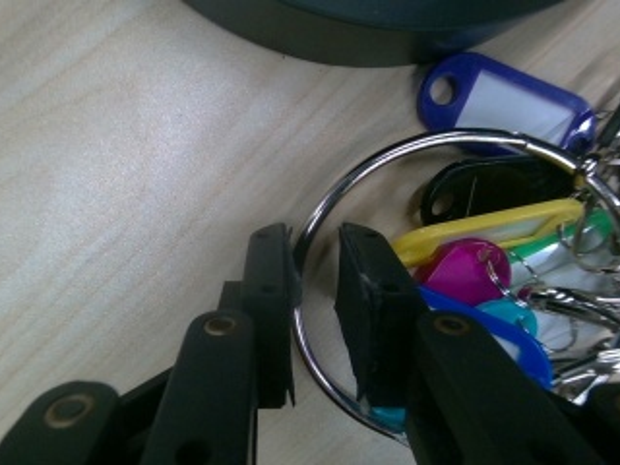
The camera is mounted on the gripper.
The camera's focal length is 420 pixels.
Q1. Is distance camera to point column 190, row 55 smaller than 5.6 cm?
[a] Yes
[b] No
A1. [b] No

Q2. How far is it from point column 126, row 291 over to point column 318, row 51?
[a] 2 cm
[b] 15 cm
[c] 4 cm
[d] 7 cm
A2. [d] 7 cm

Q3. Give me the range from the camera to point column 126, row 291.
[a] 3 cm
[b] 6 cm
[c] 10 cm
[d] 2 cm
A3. [c] 10 cm

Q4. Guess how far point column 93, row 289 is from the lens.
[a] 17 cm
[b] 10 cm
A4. [b] 10 cm

